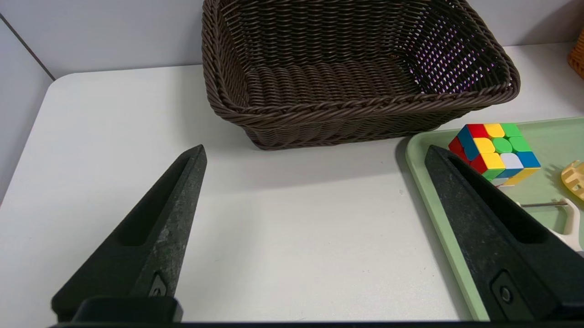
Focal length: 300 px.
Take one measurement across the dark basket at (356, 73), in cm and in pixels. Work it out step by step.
Real span ≈ 29.7 cm
Opposite edges: (203, 75), (519, 75)
Span in pixels = 519 - 203 = 316 px
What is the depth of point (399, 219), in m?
0.303
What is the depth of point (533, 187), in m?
0.326
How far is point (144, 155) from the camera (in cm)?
33.4
